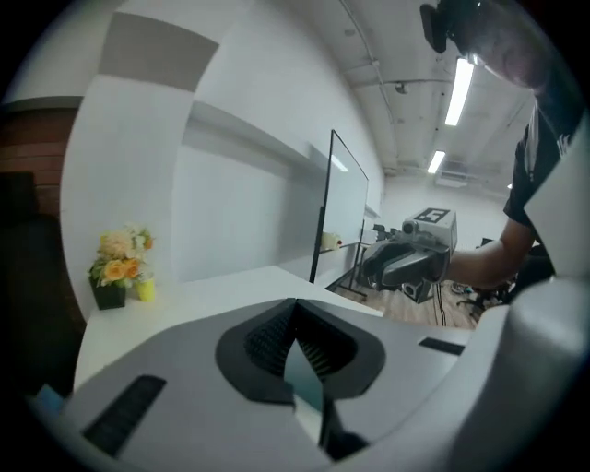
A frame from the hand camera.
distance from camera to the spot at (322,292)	554 mm
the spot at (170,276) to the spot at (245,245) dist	474 mm
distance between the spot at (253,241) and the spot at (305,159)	674 mm
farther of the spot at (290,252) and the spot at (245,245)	The spot at (290,252)
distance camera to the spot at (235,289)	476 mm
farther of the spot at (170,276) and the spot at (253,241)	The spot at (253,241)
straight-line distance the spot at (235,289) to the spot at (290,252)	737 mm
